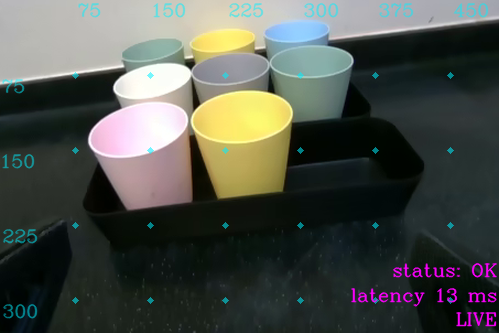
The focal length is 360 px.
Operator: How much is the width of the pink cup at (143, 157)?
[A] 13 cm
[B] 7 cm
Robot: [B] 7 cm
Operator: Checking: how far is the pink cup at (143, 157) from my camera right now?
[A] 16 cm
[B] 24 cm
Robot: [B] 24 cm
